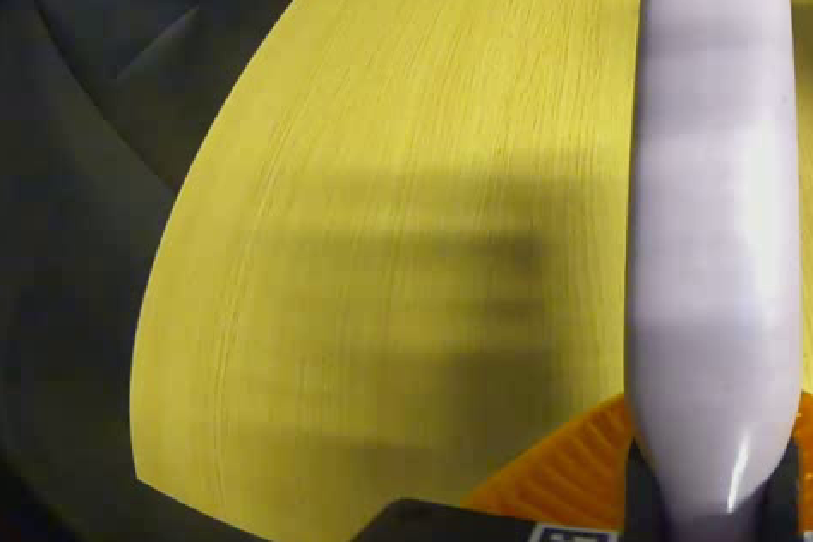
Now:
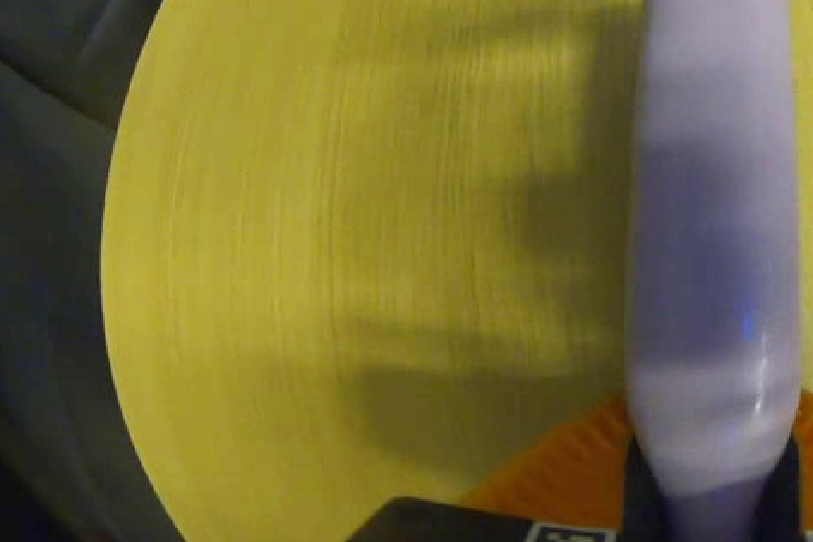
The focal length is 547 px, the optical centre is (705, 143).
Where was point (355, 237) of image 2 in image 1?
[411, 266]
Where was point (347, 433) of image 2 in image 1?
[371, 395]
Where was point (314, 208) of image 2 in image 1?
[379, 245]
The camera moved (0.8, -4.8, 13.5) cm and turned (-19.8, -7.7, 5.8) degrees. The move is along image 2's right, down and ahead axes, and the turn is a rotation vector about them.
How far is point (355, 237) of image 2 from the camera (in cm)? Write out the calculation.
In image 1: (411, 266)
Lens distortion: too large to triangulate
Estimated depth ≈ 17.8 cm
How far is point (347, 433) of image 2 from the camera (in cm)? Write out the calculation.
In image 1: (371, 395)
Lens distortion: too large to triangulate
Estimated depth ≈ 15.0 cm
